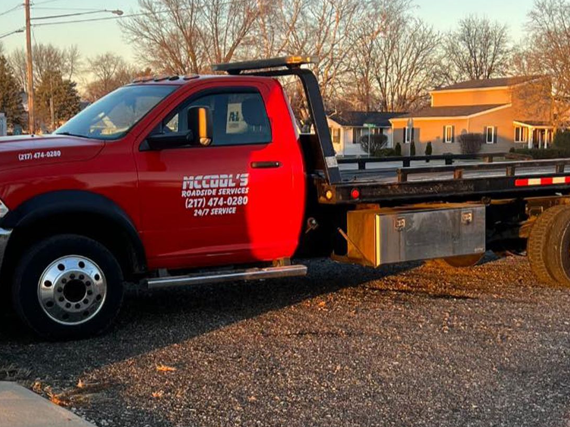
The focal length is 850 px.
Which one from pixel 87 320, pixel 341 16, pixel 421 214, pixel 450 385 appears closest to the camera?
pixel 450 385

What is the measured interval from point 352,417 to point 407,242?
3.18m

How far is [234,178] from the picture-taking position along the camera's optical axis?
23.7ft

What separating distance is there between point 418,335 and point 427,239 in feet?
4.44

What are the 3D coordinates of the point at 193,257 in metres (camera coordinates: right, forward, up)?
(-0.77, 7.24, -0.37)

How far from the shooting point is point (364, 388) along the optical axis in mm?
5537

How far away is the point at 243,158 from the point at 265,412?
8.98 ft

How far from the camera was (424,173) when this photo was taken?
832 cm

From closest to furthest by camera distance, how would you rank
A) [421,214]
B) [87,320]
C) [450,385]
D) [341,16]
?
[450,385] < [87,320] < [421,214] < [341,16]

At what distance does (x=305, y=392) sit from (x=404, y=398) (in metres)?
0.63

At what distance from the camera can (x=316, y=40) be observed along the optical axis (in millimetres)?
47499

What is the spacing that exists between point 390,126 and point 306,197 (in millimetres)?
63592

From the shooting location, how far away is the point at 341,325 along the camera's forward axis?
738 centimetres

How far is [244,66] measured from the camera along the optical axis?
8.53m

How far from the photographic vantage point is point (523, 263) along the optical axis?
10730mm

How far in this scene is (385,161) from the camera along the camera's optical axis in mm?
10616

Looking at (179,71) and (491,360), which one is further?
(179,71)

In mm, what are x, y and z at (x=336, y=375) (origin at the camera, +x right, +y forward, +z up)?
(350, 5817, -1107)

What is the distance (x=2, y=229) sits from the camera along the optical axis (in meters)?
6.48

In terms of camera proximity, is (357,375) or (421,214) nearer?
(357,375)

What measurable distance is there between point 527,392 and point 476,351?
1.03 metres

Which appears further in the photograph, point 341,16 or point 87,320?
point 341,16

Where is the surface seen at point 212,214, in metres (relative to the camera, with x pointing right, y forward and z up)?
(-0.61, 7.21, 0.00)
